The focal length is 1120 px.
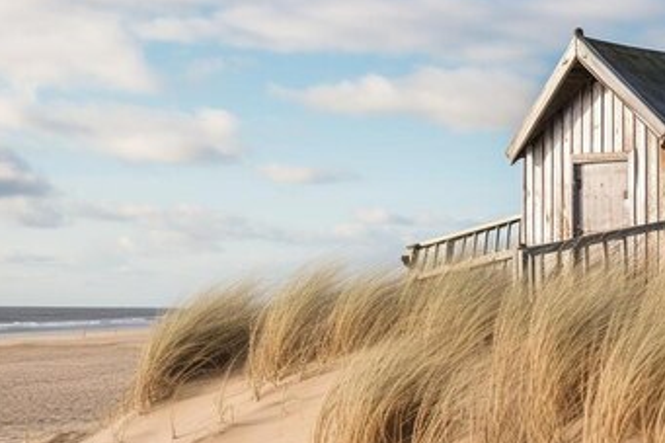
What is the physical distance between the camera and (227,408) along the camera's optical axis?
29.5 feet

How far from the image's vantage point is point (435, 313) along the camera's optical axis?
26.7 feet

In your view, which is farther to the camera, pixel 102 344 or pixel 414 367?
pixel 102 344

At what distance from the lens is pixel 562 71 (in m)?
13.9

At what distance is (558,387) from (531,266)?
5.46 m

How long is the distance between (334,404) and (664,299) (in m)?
2.11

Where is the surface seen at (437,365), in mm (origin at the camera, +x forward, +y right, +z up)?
(6728, 632, -866)

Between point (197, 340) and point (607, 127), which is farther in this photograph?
point (607, 127)

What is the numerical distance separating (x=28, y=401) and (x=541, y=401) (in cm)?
1321

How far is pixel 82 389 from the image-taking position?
19.1 metres

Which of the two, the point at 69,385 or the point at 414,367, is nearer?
the point at 414,367

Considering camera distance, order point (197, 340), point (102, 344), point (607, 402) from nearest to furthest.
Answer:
point (607, 402)
point (197, 340)
point (102, 344)

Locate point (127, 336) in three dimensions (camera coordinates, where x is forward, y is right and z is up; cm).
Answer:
(4019, -716, -404)

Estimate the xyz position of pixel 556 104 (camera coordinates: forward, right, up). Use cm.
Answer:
(1451, 293, 153)

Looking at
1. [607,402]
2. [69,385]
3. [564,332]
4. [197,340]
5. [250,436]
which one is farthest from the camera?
[69,385]

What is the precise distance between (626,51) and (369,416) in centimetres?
930

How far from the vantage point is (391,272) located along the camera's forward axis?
10.7 metres

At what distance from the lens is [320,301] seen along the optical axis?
399 inches

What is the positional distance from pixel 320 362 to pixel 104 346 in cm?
2473

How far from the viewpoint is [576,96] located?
14.3m

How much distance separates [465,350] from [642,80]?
7264mm

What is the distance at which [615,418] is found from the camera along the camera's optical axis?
4992mm

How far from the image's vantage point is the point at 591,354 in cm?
585
